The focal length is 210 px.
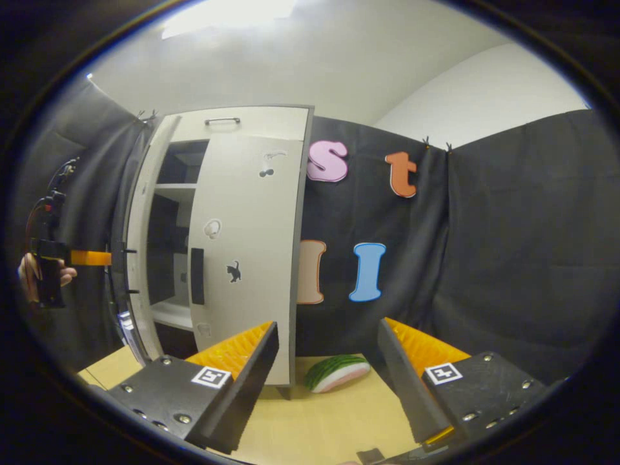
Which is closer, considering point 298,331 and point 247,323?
point 247,323

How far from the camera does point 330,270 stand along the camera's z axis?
86.0 cm

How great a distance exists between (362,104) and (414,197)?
1.816m

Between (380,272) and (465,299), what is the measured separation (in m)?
0.464

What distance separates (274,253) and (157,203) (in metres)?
0.500

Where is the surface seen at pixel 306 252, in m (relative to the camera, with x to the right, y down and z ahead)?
(-0.015, 0.092, 0.844)

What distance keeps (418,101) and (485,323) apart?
2.136 m

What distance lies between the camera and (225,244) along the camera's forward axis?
47.7cm

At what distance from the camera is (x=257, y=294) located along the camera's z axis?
0.472 m

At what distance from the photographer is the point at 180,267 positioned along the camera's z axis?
0.736 meters

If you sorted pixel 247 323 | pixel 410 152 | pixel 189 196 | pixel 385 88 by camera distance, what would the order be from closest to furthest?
1. pixel 247 323
2. pixel 189 196
3. pixel 410 152
4. pixel 385 88

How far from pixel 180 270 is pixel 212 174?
51.6 centimetres

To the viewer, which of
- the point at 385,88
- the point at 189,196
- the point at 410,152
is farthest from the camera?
the point at 385,88

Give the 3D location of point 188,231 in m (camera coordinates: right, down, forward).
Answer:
(-0.505, -0.007, 0.752)

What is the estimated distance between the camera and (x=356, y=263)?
879 millimetres

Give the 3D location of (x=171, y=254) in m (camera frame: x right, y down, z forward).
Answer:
(-0.581, 0.100, 0.721)

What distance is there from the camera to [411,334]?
0.107m

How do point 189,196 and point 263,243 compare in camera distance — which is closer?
point 263,243

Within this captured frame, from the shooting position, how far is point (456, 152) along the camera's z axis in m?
0.934

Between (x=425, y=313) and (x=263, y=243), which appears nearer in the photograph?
(x=263, y=243)

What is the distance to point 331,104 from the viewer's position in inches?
78.59

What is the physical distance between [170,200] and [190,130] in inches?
12.73

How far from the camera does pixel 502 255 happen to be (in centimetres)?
59.8
